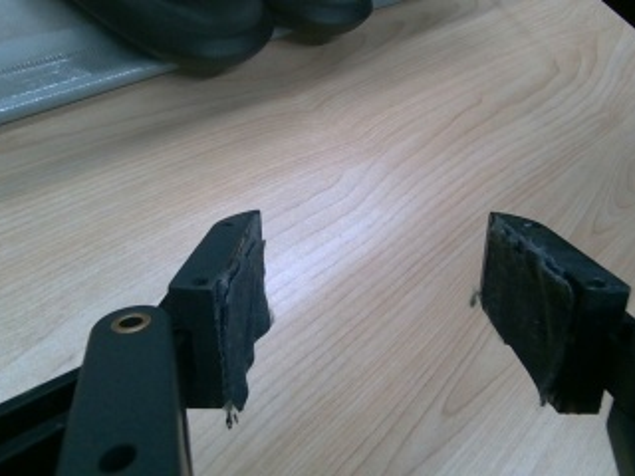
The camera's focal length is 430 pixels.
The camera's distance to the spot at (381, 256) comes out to 232 mm.
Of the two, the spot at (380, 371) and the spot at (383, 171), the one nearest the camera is the spot at (380, 371).
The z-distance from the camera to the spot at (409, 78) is 321 mm.
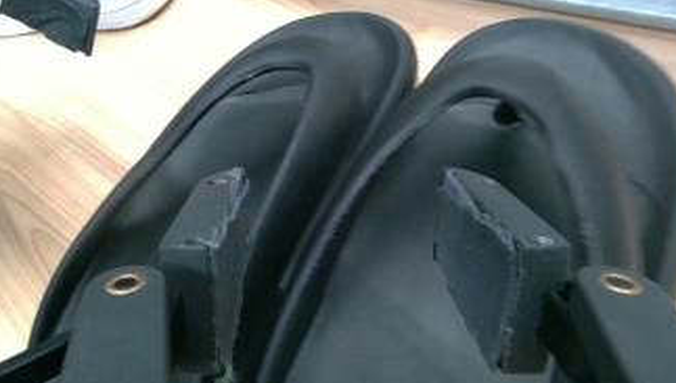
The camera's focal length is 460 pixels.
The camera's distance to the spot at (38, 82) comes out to 322 mm.
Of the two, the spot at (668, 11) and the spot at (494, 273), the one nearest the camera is the spot at (494, 273).
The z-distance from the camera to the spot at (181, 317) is 70 mm.
